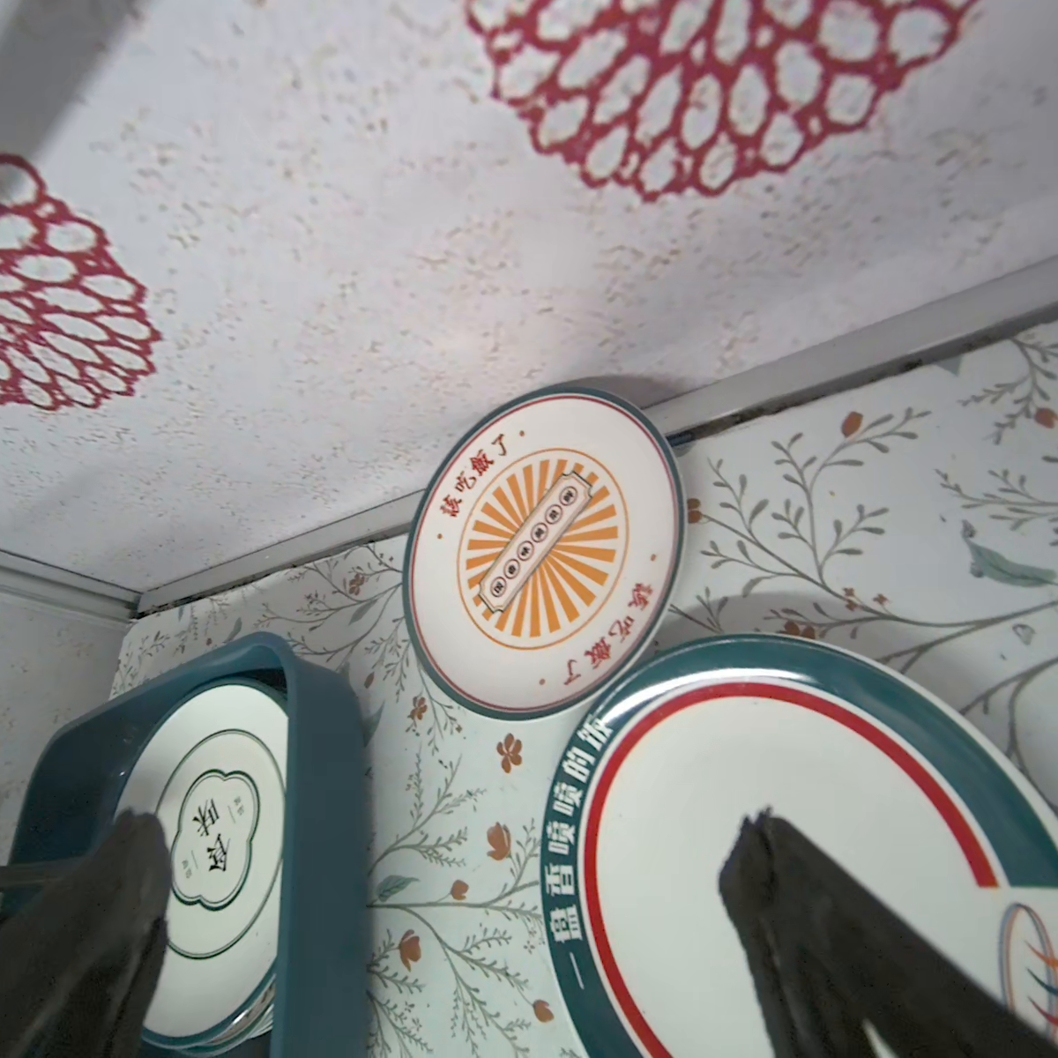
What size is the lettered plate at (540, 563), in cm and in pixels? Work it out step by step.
True size: about 17.5 cm
Opposite edges: (489, 715), (596, 393)
Size in the image = sqrt((596 - 489)^2 + (715 - 393)^2) = 339 px
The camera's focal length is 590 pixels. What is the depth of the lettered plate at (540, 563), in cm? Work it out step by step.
Distance from the camera = focal length * true size / size in the image = 590 * 17.5 / 339 = 30.5 cm
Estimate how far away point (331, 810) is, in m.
0.318
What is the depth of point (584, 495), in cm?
33.2
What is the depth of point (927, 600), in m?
0.226
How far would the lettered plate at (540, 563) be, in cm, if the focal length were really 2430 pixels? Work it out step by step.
Distance from the camera = focal length * true size / size in the image = 2430 * 17.5 / 339 = 125.4 cm
